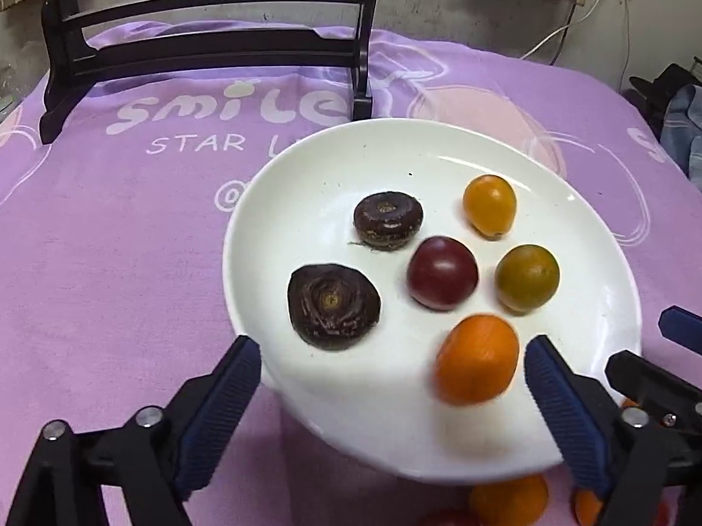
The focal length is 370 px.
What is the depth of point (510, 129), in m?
0.340
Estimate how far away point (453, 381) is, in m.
0.150
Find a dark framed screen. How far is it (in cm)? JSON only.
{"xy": [203, 44], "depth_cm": 30.3}
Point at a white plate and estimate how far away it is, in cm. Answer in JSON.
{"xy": [337, 389], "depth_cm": 16.6}
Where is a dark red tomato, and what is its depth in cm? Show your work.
Pixel: (443, 273)
Edges: (422, 306), (461, 244)
Apparent span = √((461 - 422)² + (306 - 244)²) = 73 px
Physical span ≈ 3.9 cm
Distance = focal length · physical span / apparent span = 370 · 3.9 / 73 = 19.8 cm
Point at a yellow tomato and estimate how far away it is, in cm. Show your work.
Pixel: (490, 205)
Edges: (489, 174), (489, 239)
Apparent span = 239 - 174 = 65 px
Physical span ≈ 4.3 cm
Distance = focal length · physical span / apparent span = 370 · 4.3 / 65 = 24.5 cm
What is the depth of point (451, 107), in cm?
35.2
